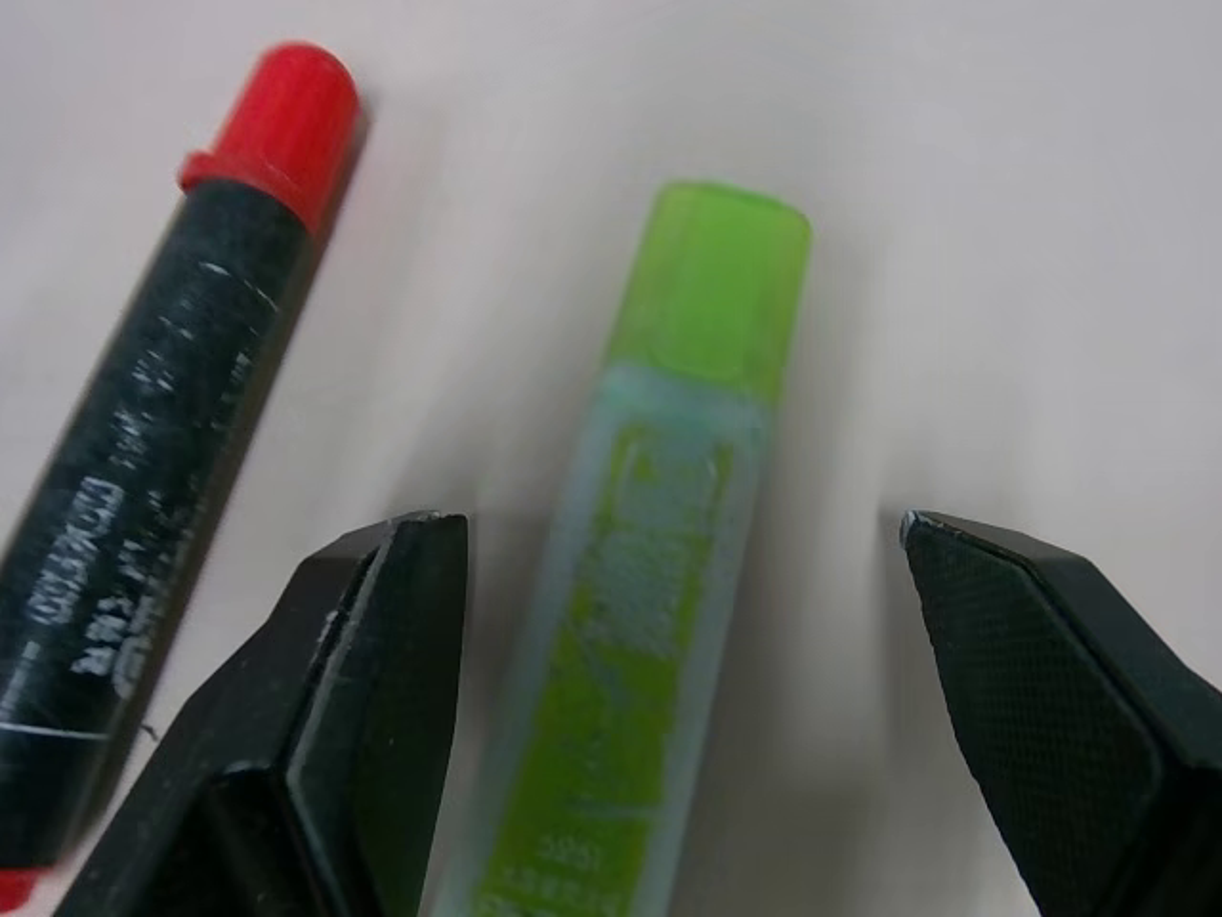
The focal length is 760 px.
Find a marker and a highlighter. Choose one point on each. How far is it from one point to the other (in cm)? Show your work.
Marker: pixel (153, 438), depth ~ 9.1 cm
Highlighter: pixel (669, 575), depth ~ 8.5 cm
Gap across the image ~ 6.4 cm
Depth gap = 9.1 - 8.5 = 0.6 cm
Total distance = sqrt(gap across the image**2 + depth gap**2) = sqrt(6.4**2 + 0.6**2) = 6.4 cm
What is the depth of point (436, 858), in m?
0.08
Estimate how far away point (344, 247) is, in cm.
11.9
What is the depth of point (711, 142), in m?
0.13
